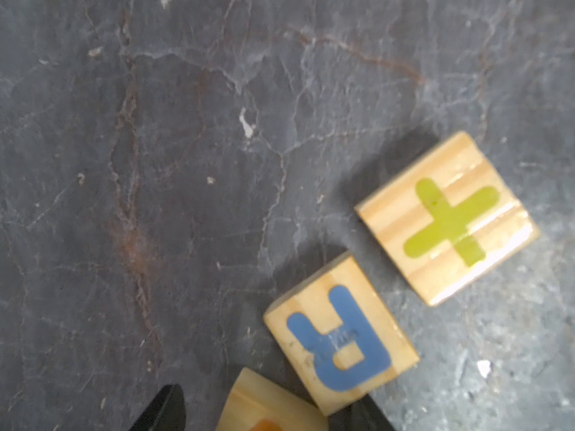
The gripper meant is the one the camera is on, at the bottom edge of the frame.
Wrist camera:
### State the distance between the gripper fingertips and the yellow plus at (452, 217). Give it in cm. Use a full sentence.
The straight-line distance between the gripper tips and the yellow plus at (452, 217) is 7.2 centimeters.

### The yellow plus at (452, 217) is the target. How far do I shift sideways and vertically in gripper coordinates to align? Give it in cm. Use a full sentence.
It's 4.6 centimeters to the right and 5.5 centimeters up in the gripper's frame.

